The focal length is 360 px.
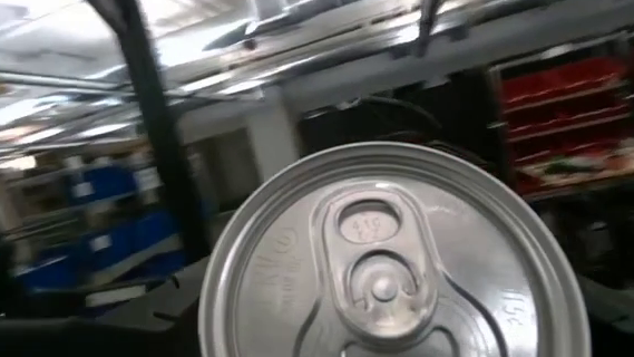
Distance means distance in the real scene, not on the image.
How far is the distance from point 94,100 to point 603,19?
5903 millimetres

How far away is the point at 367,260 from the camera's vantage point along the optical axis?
76 millimetres

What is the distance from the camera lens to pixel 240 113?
515.5 centimetres

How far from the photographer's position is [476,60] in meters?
4.445

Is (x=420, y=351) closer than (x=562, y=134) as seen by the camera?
Yes

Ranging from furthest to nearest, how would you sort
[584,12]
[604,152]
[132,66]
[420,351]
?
[584,12] → [604,152] → [132,66] → [420,351]

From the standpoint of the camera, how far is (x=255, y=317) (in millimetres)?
75

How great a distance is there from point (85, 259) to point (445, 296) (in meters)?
3.614

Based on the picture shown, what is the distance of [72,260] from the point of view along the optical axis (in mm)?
2988

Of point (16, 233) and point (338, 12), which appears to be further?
point (338, 12)

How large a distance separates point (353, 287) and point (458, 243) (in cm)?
2.6

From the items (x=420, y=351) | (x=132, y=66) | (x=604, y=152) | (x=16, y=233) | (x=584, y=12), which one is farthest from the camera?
(x=584, y=12)

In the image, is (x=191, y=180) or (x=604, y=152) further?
(x=604, y=152)

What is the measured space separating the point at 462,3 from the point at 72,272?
4721mm

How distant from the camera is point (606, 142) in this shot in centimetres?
347.7

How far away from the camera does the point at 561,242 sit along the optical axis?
8.557ft

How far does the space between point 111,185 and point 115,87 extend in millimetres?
1261

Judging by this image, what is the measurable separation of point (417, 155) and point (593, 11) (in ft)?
17.869

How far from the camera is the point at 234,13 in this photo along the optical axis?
3.811 m

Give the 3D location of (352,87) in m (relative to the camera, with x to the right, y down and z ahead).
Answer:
(0.486, -1.226, 4.874)

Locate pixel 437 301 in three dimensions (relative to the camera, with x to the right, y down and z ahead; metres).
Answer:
(0.025, 0.025, 0.072)

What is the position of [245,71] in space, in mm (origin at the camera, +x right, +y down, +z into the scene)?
(-898, -1345, 4601)

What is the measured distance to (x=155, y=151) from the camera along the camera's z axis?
0.499 metres
